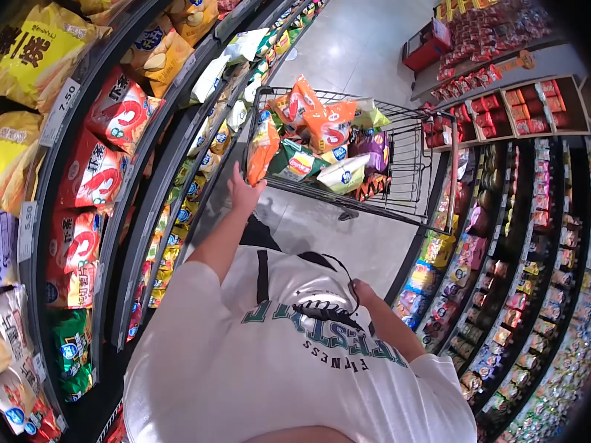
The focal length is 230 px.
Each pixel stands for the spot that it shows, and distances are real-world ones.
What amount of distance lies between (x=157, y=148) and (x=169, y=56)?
39.1 cm

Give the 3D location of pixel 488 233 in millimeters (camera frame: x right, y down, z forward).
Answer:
(1233, 55, 1055)

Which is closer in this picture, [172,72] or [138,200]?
[172,72]

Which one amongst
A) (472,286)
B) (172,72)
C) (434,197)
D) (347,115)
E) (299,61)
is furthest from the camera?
(434,197)

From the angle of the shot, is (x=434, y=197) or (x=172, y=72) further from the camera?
(x=434, y=197)

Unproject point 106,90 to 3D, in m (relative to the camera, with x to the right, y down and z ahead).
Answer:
(-0.329, -0.243, 0.247)

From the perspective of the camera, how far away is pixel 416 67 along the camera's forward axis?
4.977ft

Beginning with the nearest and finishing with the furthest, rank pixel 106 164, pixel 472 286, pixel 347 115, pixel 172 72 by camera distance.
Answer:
1. pixel 106 164
2. pixel 172 72
3. pixel 347 115
4. pixel 472 286

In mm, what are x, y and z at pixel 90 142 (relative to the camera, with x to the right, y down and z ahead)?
(-351, -146, 255)

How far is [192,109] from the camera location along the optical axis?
644 millimetres

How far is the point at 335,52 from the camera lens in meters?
1.43

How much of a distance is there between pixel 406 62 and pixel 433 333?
2.24 meters

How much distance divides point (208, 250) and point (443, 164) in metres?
1.99

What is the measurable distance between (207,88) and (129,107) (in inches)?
10.52

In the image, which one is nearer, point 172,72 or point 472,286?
point 172,72

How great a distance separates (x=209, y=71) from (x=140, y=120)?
281 mm

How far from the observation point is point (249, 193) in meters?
0.59

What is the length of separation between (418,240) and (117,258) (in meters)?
1.83

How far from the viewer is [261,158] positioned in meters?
0.60

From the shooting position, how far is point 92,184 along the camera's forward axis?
0.948ft

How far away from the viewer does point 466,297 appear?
1.04 meters

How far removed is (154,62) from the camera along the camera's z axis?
0.29m

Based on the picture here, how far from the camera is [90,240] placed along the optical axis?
0.34 m
